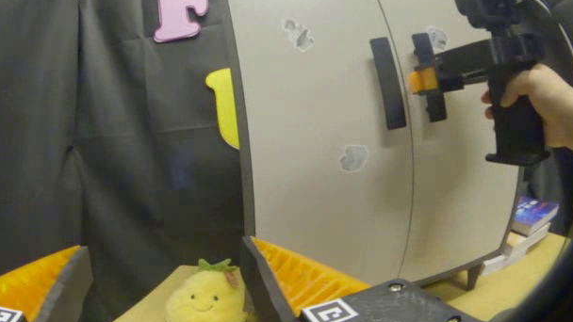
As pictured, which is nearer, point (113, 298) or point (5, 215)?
point (5, 215)

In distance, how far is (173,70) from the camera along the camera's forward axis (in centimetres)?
97.3

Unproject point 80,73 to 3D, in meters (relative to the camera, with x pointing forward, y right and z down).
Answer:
(0.878, -0.752, -0.355)

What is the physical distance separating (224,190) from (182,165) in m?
0.181

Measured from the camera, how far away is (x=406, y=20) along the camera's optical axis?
16.86 inches

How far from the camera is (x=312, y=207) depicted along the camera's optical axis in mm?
474

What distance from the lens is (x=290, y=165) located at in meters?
0.464

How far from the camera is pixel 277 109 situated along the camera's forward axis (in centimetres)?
45.2

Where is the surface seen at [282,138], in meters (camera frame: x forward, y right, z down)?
(0.459, -0.006, -0.037)

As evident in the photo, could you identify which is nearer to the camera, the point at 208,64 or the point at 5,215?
the point at 5,215

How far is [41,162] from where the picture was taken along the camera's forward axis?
0.702m

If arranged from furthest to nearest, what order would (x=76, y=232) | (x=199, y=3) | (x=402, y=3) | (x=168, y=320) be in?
(x=199, y=3), (x=76, y=232), (x=168, y=320), (x=402, y=3)

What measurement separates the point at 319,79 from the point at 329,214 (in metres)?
0.232

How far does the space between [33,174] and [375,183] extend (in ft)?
2.925

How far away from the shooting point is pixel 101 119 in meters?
0.914

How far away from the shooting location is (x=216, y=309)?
542 mm

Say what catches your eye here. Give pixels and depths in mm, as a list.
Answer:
- plush lemon toy [205, 303]: 551 mm

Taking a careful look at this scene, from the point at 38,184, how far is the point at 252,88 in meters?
0.748
